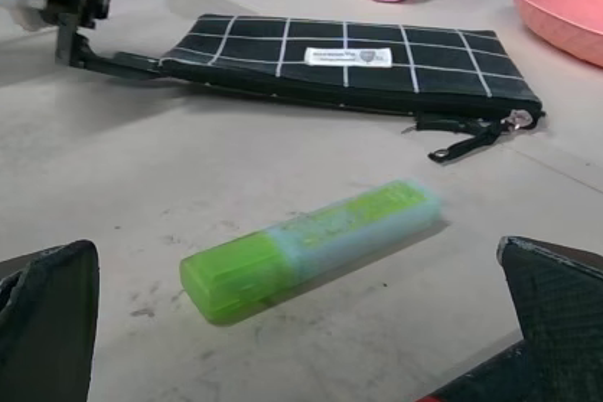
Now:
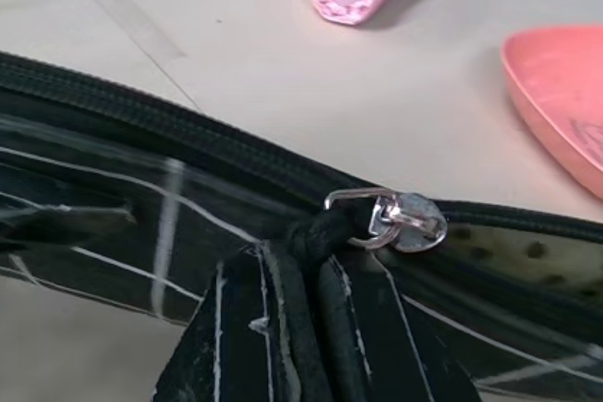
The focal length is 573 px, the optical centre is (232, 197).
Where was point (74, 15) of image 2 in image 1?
[191, 10]
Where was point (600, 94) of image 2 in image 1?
[593, 13]
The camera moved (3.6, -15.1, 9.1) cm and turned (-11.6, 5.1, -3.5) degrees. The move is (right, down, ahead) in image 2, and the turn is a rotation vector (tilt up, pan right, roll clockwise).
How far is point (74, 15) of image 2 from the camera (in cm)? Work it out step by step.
Same point in image 1: (191, 10)
Lens distortion: small
Without the rotation = (191, 10) rotated by (11.6, -5.1, 3.5) degrees = (149, -136)
Disparity in y = -136 − 15 = -151 px
Pixels from centre = -136 − 197 = -333 px
Depth = (focal length × move down − pixels from centre × move ahead) ÷ disparity = (573 × (-15.1) − (-333) × 9.1) ÷ (-151) = (-8652.3 − (-3030.3)) ÷ (-151) = -5622 ÷ (-151) = 37.2 cm
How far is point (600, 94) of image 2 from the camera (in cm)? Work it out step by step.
Same point in image 1: (593, 13)
Lens distortion: small
Without the rotation = (593, 13) rotated by (11.6, -5.1, 3.5) degrees = (566, -89)
Disparity in y = -89 − 94 = -183 px
Pixels from centre = -89 − 197 = -286 px
Depth = (focal length × move down − pixels from centre × move ahead) ÷ disparity = (573 × (-15.1) − (-286) × 9.1) ÷ (-183) = (-8652.3 − (-2602.6)) ÷ (-183) = -6049.7 ÷ (-183) = 33.1 cm
